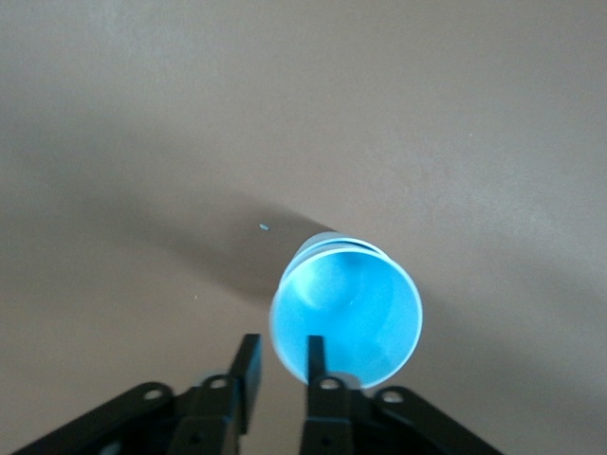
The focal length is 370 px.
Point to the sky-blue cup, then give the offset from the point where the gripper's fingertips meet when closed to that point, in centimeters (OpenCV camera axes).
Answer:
(350, 318), offset (4.3, 0.3, 11.1)

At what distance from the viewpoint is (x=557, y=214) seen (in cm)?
29.4

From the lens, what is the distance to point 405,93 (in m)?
0.274

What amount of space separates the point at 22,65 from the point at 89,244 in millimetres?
137

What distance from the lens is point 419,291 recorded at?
0.993ft

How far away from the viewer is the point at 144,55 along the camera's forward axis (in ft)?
0.872

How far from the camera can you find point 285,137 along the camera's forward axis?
27.8 cm

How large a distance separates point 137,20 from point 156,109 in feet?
0.205

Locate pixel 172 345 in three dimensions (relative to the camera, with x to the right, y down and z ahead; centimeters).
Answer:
(-11.3, 9.5, 30.6)

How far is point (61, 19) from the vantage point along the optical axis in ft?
0.855

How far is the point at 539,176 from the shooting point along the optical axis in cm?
28.8

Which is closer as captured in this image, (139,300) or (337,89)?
(337,89)

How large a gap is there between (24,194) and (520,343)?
422 millimetres

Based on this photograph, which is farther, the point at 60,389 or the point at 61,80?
the point at 60,389

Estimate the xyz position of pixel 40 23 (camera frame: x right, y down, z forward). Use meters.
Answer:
(-0.190, -0.149, 0.261)

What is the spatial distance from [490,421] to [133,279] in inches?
13.12

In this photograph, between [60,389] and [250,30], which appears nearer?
[250,30]

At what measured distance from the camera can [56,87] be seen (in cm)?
26.8
